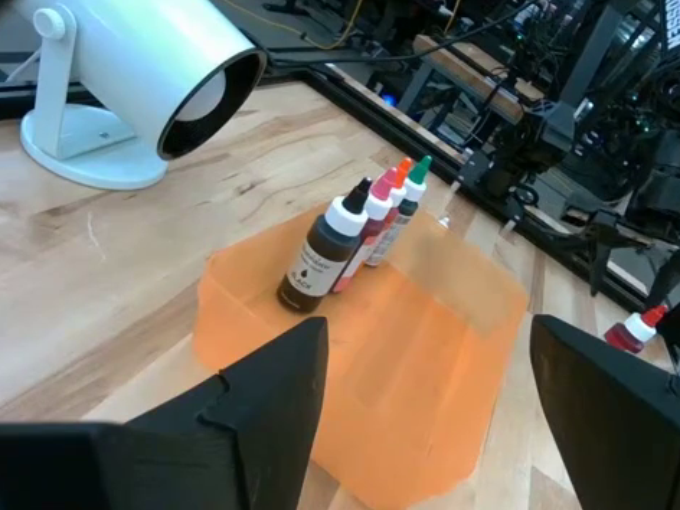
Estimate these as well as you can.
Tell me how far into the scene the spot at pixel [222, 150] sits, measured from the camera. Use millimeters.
roughly 518 mm

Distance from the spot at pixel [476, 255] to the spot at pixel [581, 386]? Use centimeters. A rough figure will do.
roughly 40 cm

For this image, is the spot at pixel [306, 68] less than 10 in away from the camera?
no

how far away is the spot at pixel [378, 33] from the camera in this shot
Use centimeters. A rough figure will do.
roughly 364 cm

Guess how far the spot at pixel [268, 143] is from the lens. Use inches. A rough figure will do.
roughly 23 in

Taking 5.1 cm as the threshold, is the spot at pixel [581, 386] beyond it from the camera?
yes

